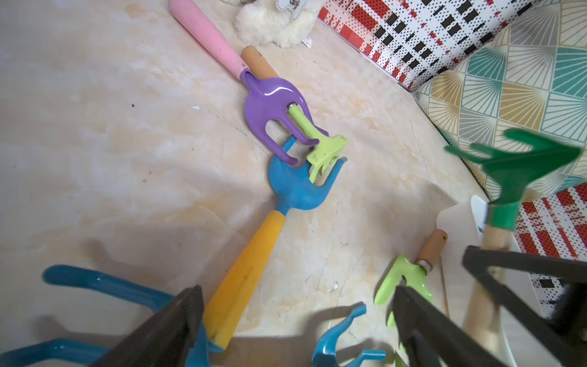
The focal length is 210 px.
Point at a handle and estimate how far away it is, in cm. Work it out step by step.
Position in the image: (227, 55)
Edges: (200, 44), (216, 28)
Apparent size = sqrt((216 - 200)**2 + (44 - 28)**2) = 23 px
Actual size ~ 2.4 cm
Depth = focal length * actual size / apparent size = 210 * 2.4 / 23 = 21.9 cm
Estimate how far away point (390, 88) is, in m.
0.496
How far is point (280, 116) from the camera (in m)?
0.234
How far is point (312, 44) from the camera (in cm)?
37.4
